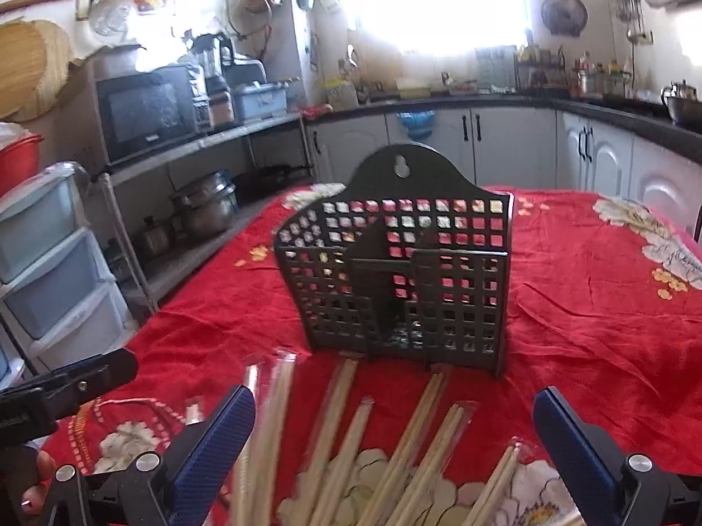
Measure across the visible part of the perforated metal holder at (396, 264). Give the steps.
Real size ≈ 17.4 cm
Edge pixels: (381, 354), (409, 143)
Size in pixels = √((409 − 381)² + (354 − 143)²) = 213 px
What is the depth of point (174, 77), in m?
0.762
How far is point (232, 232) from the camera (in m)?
1.137
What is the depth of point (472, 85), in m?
1.635
